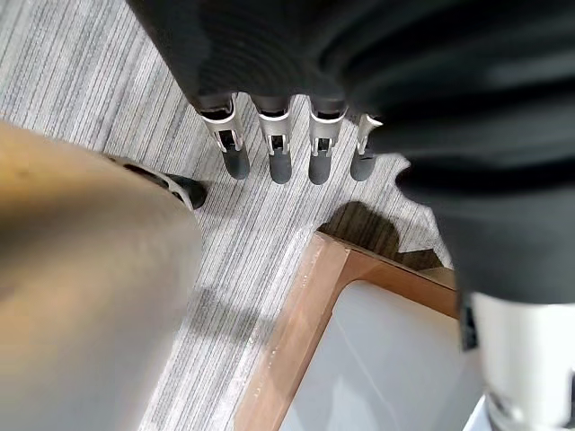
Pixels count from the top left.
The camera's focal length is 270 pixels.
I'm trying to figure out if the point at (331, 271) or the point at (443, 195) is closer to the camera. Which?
the point at (443, 195)
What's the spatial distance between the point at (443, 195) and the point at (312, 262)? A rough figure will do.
56 cm
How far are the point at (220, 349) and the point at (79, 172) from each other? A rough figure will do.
56 cm
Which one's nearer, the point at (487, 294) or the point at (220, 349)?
the point at (487, 294)
